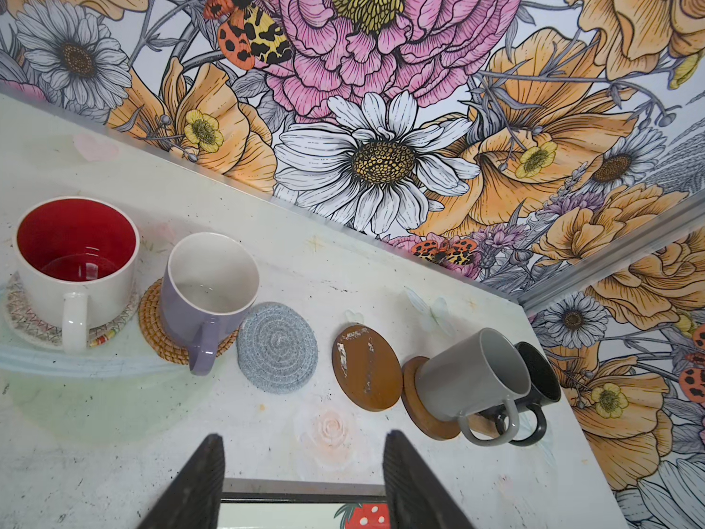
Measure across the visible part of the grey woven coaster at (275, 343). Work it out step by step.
Actual span: about 10.6 cm
Edges: (253, 383), (300, 315)
Apparent span = sqrt((300 - 253)^2 + (383 - 315)^2) = 83 px
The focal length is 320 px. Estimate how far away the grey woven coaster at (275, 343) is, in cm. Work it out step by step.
Distance = focal length * actual span / apparent span = 320 * 10.6 / 83 = 40.9 cm
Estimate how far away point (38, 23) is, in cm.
38.6
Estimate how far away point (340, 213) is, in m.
0.610
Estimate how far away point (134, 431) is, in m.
0.277
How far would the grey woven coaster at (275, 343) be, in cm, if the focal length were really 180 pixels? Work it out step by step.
Distance = focal length * actual span / apparent span = 180 * 10.6 / 83 = 23.0 cm
